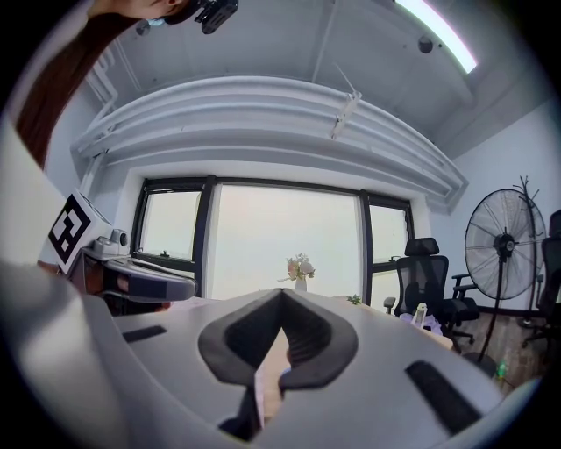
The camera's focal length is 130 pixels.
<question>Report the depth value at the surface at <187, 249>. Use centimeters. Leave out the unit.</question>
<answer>113.0</answer>
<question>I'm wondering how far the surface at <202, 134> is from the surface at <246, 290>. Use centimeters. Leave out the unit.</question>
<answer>149.5</answer>
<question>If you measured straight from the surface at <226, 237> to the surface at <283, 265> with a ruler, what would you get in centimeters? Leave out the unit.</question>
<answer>61.4</answer>
